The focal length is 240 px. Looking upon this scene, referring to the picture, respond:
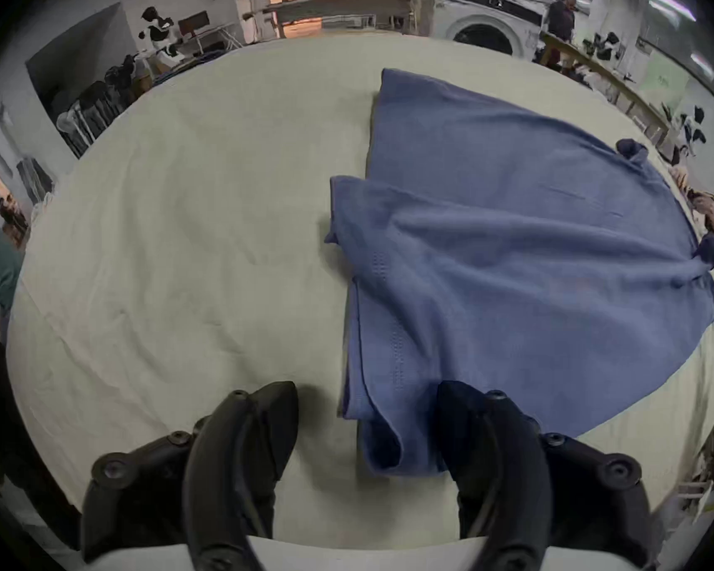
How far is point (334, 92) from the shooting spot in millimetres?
211

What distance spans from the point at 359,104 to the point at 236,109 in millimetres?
149

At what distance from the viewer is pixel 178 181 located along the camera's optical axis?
16.1cm

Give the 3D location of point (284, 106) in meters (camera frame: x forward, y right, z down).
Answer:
(0.200, -0.079, -0.192)

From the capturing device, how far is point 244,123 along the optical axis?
0.626 ft

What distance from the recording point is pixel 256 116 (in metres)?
0.195

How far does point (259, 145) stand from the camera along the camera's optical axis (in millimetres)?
172

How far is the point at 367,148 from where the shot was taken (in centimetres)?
16.5

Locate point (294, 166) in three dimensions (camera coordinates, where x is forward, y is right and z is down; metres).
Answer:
(0.158, -0.047, -0.088)

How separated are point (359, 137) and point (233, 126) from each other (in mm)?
140

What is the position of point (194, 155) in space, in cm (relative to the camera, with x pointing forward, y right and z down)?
(17.5, -16.1, -12.6)

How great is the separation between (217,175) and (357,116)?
0.446 ft

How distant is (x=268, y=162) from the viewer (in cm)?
16.1

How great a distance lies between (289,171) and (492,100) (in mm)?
238

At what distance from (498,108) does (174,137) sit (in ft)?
1.266

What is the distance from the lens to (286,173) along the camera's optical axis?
15.6 cm

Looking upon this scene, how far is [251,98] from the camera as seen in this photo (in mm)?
218
